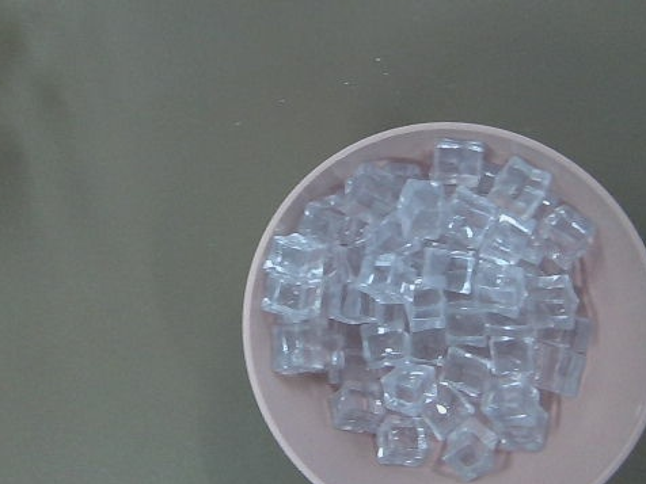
[request] The ice located at x=403, y=441: how wide?
A: 2.8 cm
B: 4.3 cm
[reply] A
[request] Need depth of the ice located at x=403, y=441 from the camera.
A: 72.6 cm
B: 34.8 cm
[reply] B
